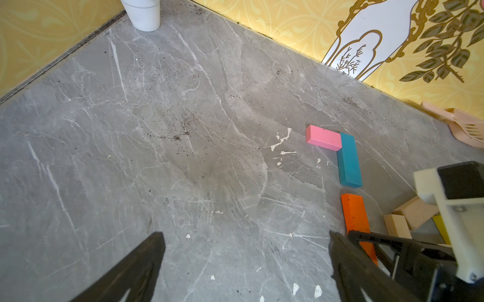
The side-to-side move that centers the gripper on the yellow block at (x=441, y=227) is 327 millimetres to the right.
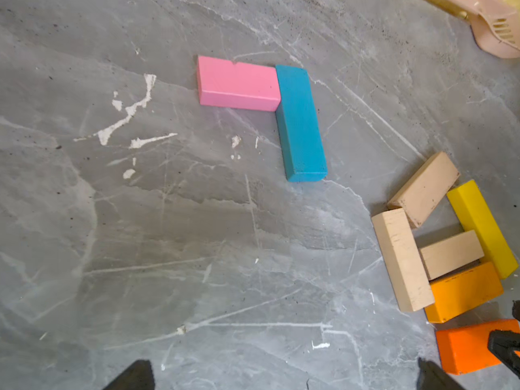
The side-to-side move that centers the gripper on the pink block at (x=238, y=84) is 30 millimetres to the left.
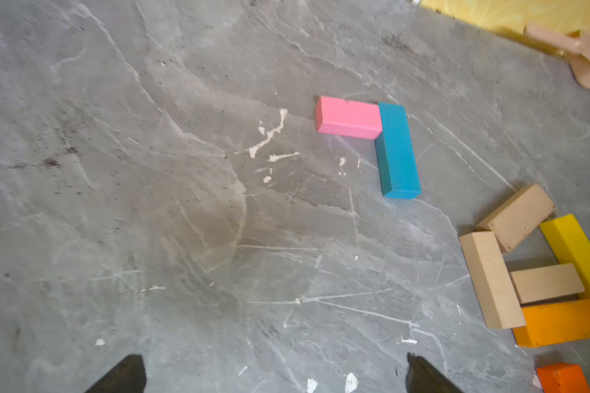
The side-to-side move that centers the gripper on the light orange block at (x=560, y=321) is 245 millimetres to the right.
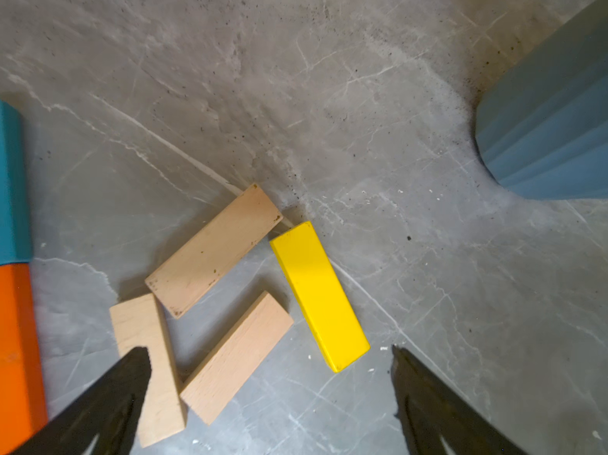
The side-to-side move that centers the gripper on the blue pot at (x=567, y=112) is 187 millimetres to the right.
